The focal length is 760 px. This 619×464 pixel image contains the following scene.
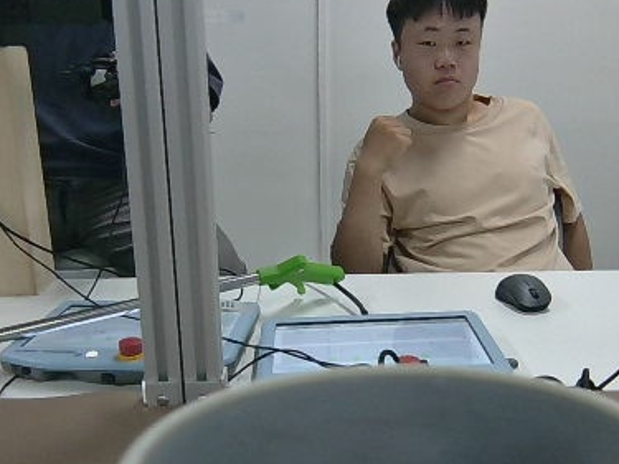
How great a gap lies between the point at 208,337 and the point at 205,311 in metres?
0.02

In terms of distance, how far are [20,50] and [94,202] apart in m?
0.40

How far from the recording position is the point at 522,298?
114.5 centimetres

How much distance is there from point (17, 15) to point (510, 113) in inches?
39.01

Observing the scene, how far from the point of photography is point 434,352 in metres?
0.92

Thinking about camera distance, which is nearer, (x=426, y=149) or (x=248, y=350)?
(x=248, y=350)

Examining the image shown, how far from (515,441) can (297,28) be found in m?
2.34

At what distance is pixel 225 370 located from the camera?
637mm

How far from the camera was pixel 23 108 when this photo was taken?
1.24 metres

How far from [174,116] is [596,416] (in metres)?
0.48

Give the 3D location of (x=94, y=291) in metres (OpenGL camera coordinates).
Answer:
(-0.349, -0.097, -1.248)

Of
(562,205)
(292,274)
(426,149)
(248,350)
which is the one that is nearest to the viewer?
(248,350)

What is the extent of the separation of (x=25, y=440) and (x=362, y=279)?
2.571 ft

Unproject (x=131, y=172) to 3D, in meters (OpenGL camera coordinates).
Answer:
(-0.134, 0.044, -0.584)

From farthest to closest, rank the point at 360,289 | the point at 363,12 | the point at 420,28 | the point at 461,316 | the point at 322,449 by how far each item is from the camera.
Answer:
1. the point at 363,12
2. the point at 420,28
3. the point at 360,289
4. the point at 461,316
5. the point at 322,449

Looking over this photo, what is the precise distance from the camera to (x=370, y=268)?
5.052 ft

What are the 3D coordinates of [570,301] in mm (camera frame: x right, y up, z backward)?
(407, -108, -1175)

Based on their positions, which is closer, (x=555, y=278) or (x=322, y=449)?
(x=322, y=449)

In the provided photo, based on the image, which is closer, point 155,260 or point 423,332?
point 155,260

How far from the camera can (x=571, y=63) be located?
2.42 m

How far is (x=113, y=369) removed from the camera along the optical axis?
0.89 metres

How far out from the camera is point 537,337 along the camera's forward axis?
103.4 centimetres

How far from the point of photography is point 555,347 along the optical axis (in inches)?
39.38
